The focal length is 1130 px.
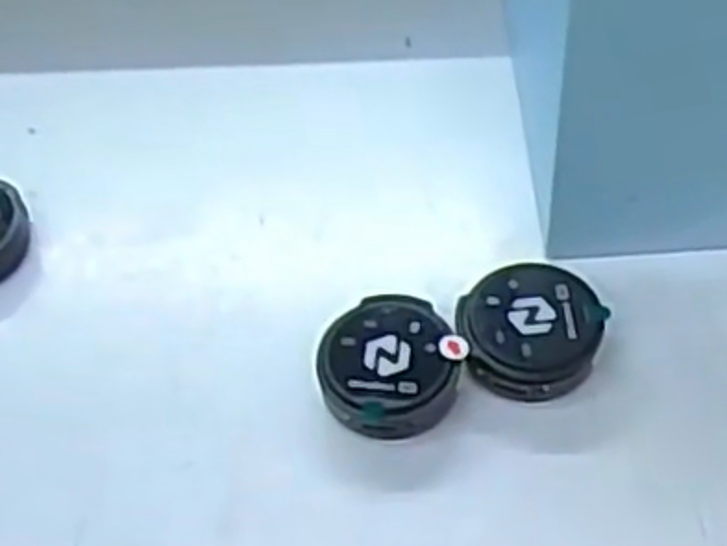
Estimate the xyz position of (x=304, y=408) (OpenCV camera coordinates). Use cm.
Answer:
(-1.3, 2.9, 24.7)

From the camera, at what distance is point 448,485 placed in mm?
231

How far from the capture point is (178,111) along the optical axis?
308 millimetres

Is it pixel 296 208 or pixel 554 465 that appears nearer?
pixel 554 465

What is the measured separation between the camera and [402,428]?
23.2 cm

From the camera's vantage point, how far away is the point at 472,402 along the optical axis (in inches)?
9.67

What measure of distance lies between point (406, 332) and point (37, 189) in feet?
0.353

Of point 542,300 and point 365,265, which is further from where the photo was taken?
point 365,265

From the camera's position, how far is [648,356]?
0.245 meters

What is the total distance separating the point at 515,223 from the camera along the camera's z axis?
0.274 m

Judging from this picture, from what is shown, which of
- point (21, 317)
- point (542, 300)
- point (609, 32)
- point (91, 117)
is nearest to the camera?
point (609, 32)

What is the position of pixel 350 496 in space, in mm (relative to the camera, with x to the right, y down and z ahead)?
(-3, 46, 231)

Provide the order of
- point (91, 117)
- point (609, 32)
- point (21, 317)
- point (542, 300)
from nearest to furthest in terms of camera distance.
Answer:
point (609, 32)
point (542, 300)
point (21, 317)
point (91, 117)

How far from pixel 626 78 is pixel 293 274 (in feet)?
0.299

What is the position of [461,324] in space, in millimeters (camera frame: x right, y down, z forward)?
(21, 11, 240)

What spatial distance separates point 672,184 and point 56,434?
14.4 cm

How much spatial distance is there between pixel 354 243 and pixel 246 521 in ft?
0.246

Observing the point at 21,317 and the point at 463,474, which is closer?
the point at 463,474

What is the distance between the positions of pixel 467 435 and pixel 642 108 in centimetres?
7.7

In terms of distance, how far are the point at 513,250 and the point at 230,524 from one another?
0.305 feet

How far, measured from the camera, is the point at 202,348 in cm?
25.7

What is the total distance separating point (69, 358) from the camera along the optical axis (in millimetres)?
257

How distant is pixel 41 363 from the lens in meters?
0.257
